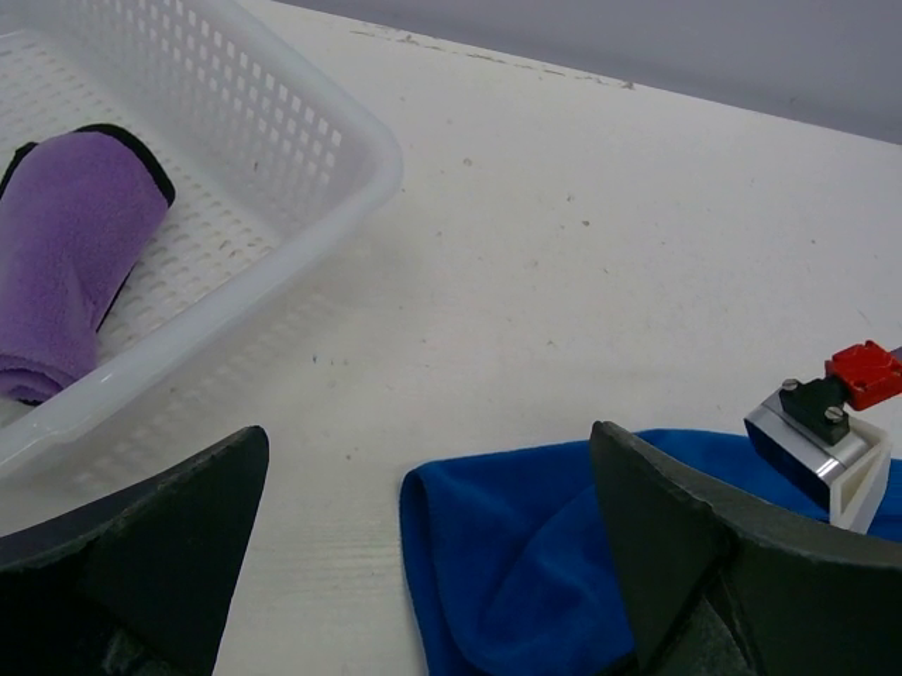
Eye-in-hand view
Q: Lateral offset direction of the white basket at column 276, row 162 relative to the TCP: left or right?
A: left
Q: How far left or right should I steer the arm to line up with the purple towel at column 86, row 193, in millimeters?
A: 177 millimeters to the left, roughly.
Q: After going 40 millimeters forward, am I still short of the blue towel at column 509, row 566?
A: No.
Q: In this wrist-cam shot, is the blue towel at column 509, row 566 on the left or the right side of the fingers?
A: Right for the blue towel at column 509, row 566.
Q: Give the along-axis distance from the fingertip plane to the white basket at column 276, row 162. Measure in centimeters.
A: Around 22.1 centimeters to go.
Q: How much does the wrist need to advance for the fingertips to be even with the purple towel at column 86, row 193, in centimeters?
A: Estimated 15.6 centimeters.
